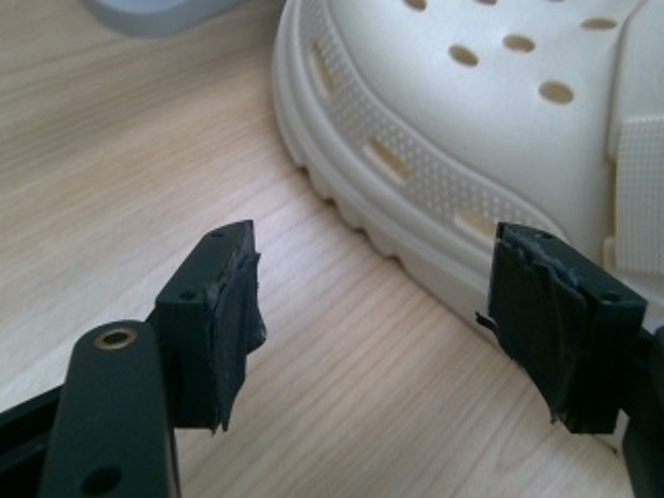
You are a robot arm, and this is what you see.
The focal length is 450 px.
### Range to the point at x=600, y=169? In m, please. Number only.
0.114

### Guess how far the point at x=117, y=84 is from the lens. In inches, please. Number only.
6.7

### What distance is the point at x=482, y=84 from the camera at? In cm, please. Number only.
12.7

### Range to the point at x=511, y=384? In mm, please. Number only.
162

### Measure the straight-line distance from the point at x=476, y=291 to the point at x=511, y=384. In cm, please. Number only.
4.1

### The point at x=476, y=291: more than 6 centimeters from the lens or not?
yes

